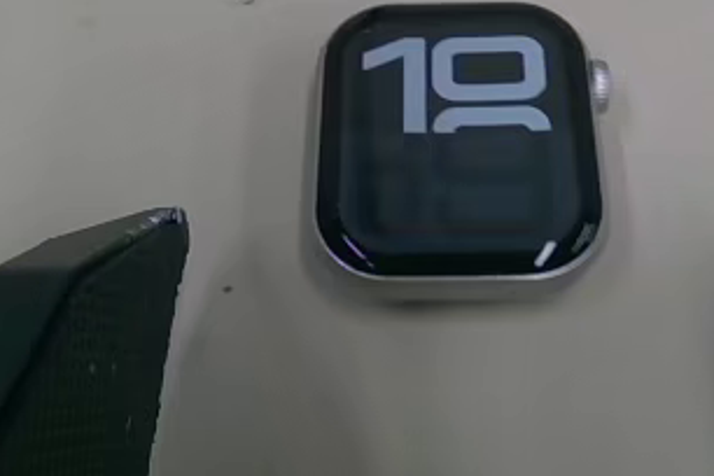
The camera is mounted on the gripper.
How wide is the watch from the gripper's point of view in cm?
About 3.4 centimeters.
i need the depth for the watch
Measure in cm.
About 10.7 centimeters.
